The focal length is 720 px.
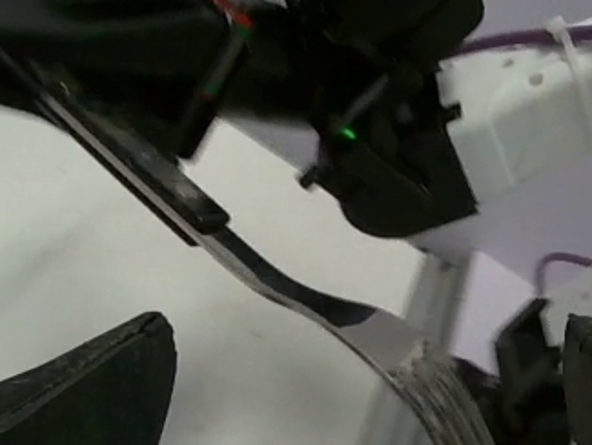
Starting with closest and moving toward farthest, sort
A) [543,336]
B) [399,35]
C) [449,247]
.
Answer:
1. [399,35]
2. [543,336]
3. [449,247]

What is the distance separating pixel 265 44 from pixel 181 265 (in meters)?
0.298

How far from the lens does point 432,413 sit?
0.142 m

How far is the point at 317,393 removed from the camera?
53.3 cm

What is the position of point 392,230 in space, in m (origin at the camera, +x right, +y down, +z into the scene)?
(0.048, 0.004, 0.350)

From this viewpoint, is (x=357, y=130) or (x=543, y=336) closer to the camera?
(x=357, y=130)

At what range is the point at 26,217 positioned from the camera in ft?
1.726

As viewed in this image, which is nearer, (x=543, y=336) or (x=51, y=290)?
(x=543, y=336)

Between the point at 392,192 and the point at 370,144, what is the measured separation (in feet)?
0.084

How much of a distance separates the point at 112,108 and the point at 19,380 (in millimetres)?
111

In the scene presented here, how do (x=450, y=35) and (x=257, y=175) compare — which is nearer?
(x=450, y=35)

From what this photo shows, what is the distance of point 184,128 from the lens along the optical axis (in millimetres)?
254

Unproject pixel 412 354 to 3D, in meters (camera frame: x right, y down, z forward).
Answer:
(0.025, 0.029, 0.153)

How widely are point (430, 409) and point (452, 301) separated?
0.585 m

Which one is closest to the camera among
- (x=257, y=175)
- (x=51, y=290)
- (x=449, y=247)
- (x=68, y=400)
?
(x=68, y=400)

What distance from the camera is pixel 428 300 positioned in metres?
0.703

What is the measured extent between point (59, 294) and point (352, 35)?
287mm

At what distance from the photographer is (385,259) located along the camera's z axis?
70.2cm

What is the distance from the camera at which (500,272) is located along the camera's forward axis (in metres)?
0.779

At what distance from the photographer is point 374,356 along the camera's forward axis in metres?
0.150

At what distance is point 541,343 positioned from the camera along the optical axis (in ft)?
1.509

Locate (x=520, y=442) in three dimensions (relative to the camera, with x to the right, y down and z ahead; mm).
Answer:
(153, 150, 468)

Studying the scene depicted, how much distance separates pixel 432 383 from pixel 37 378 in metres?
0.077
